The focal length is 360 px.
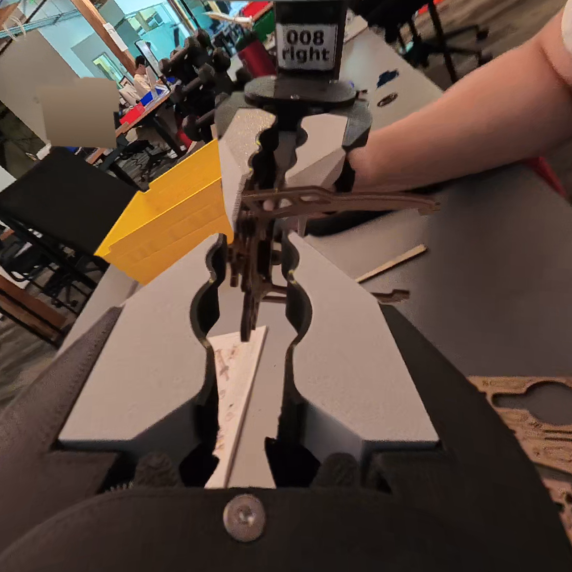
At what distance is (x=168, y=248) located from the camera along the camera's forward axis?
55.4 cm

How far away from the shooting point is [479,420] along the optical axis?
7.1 cm

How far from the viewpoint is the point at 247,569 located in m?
0.047

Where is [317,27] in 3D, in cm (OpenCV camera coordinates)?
(1.8, -16.2, 21.9)

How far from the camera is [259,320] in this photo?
0.394 meters

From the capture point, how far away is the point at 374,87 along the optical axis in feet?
2.331

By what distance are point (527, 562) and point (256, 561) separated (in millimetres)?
37

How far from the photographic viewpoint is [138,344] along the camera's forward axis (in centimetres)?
8.2

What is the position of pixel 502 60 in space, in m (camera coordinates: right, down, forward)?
(0.188, -0.201, 0.325)

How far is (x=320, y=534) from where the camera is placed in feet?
0.167

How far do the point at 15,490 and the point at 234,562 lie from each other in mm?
37

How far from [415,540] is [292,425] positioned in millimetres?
31

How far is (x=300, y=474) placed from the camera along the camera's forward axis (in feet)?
0.821

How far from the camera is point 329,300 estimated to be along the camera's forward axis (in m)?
0.098

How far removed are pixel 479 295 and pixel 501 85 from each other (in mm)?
185

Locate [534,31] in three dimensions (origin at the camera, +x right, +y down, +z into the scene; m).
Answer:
(1.255, -1.309, 1.886)
